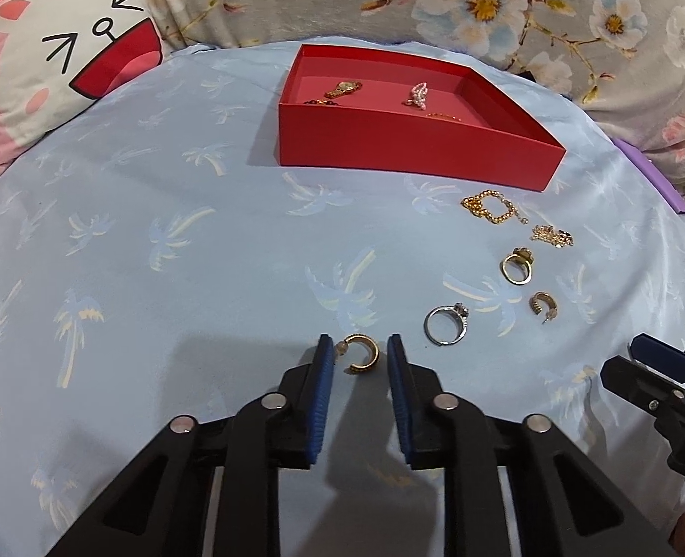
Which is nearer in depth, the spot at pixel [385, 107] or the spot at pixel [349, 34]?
spot at pixel [385, 107]

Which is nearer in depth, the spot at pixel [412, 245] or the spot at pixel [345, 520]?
spot at pixel [345, 520]

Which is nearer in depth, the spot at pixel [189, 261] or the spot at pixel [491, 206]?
spot at pixel [189, 261]

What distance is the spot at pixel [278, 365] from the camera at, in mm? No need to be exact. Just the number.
124

